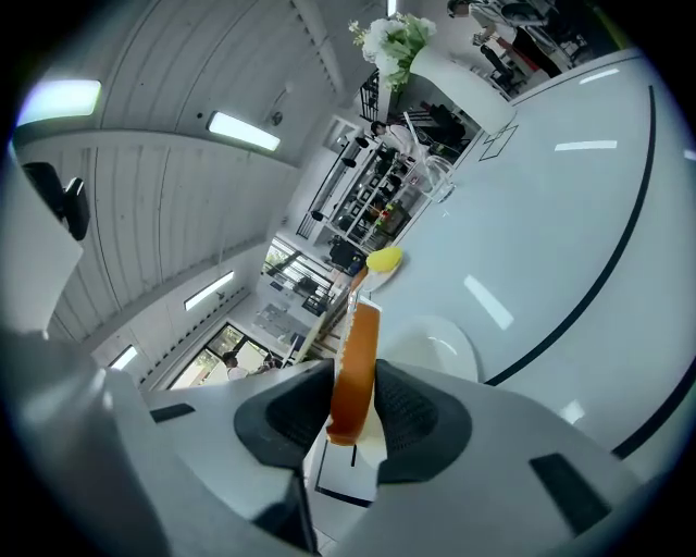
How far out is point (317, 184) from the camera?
6.50 meters

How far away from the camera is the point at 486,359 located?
0.09 m

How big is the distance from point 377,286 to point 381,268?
0.05 m

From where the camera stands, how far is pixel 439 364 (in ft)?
0.44

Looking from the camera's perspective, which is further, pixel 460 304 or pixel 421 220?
pixel 421 220

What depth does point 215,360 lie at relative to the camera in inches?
124.35

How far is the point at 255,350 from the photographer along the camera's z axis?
3.95 metres

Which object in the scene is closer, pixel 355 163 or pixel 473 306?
pixel 473 306

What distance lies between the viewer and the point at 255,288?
4476 mm

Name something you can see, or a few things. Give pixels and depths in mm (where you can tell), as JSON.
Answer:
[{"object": "slice", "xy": [356, 359]}, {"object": "plate", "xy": [440, 346], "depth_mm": 142}]

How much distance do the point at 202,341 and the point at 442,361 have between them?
15.929 feet

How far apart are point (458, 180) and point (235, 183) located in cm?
293.2

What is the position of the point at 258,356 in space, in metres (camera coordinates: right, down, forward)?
(-2.520, 2.087, 3.928)

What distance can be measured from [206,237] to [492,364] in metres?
3.23

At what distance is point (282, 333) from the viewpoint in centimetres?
407.7

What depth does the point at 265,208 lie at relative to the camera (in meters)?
3.27

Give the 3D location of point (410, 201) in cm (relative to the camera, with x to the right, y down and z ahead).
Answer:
(132.0, -172.0, 329.1)

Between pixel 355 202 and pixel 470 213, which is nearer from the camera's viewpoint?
pixel 470 213
